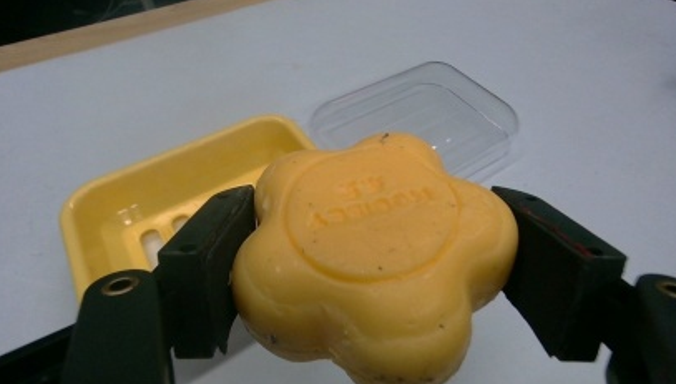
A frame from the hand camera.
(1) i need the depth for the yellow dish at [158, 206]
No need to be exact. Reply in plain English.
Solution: 0.20 metres.
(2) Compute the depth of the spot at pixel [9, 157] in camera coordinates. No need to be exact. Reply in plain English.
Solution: I'd estimate 0.24 metres.
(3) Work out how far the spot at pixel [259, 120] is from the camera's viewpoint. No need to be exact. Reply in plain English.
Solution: Roughly 0.21 metres from the viewpoint.
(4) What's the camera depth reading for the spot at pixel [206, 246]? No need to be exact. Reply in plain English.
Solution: Roughly 0.07 metres from the viewpoint.
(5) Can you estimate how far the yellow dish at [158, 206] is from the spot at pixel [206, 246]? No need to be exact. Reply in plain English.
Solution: Around 0.16 metres, point to point.
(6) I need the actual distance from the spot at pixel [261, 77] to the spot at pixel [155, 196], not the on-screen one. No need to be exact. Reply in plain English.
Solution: That's roughly 0.15 metres.
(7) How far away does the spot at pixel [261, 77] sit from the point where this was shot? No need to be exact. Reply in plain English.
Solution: The spot at pixel [261, 77] sits about 0.30 metres away.
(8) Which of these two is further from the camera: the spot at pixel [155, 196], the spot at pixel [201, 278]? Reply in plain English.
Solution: I'd go with the spot at pixel [155, 196].
